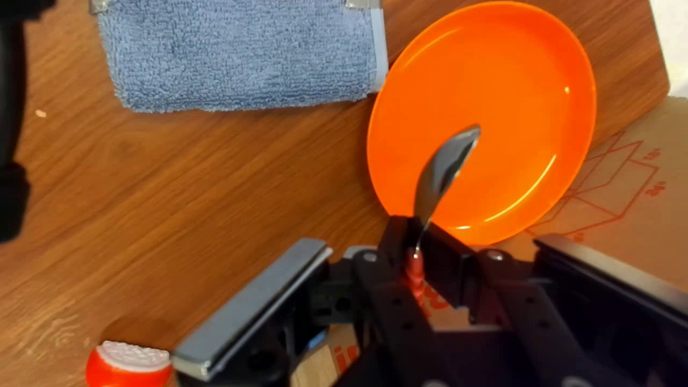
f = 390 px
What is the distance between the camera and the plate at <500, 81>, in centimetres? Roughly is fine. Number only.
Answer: 30
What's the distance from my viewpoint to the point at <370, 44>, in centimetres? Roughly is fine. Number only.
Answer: 25
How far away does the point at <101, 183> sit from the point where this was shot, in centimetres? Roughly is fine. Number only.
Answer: 26
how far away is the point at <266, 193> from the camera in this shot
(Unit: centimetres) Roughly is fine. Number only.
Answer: 29
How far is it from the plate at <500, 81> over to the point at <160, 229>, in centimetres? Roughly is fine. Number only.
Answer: 27
